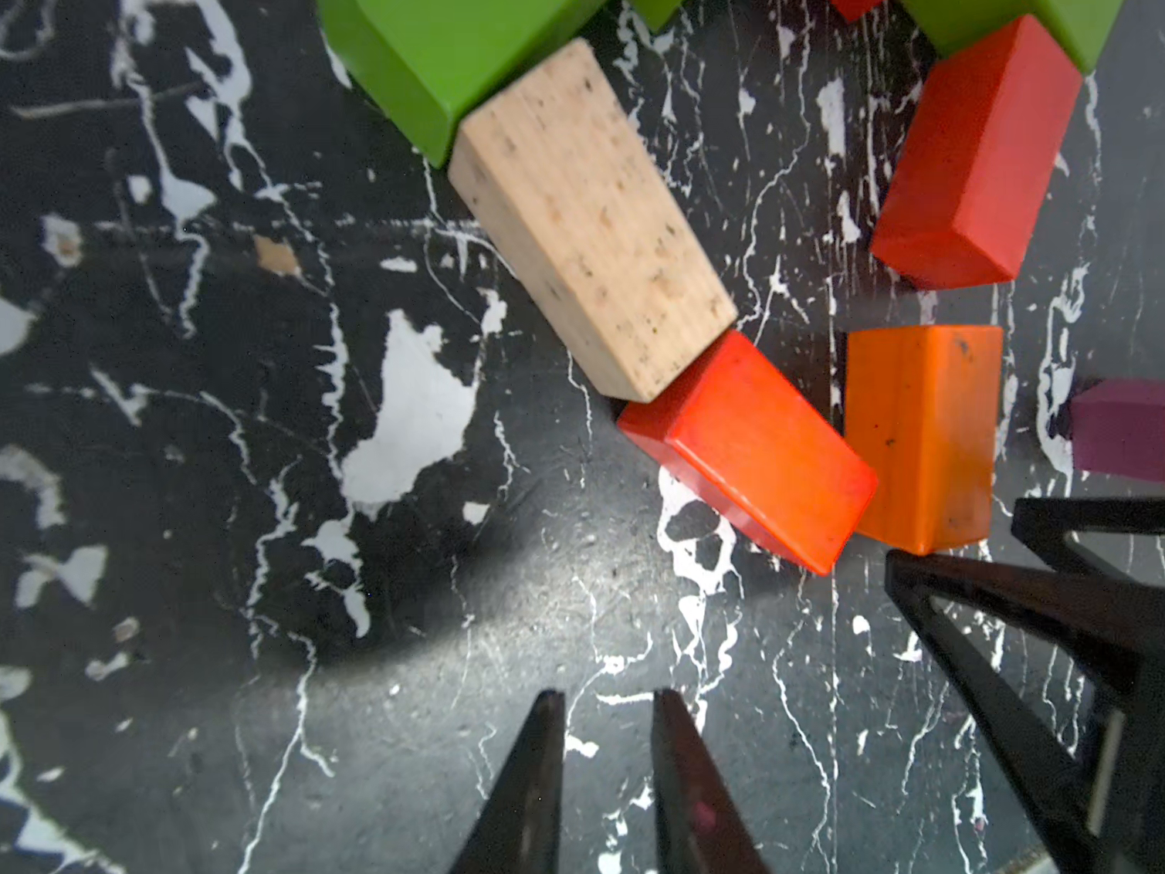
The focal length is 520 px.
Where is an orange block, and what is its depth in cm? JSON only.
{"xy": [923, 373], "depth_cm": 13.6}
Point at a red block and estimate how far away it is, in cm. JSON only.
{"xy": [970, 183], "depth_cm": 13.4}
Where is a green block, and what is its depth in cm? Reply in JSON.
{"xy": [435, 38], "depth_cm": 8.5}
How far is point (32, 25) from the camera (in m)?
0.088
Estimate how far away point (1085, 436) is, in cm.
20.2
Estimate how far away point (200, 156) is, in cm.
9.8
